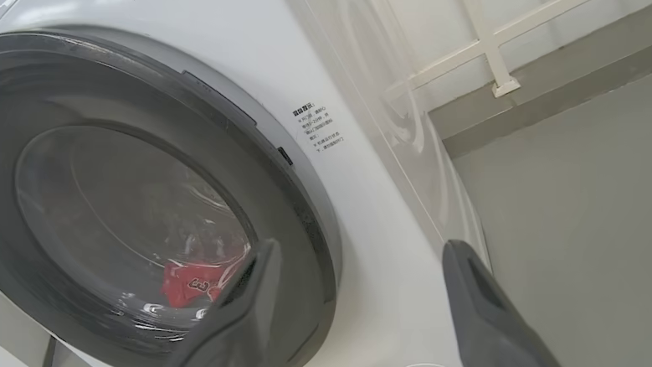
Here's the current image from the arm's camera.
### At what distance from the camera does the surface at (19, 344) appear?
The depth is 65 inches.

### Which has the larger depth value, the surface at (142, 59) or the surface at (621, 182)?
That would be the surface at (621, 182).

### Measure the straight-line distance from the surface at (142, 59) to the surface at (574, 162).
I'd say 36 inches.

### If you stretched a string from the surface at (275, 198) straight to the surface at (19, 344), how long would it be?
Roughly 74 inches in a straight line.

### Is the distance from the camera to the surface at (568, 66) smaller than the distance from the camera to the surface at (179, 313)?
no

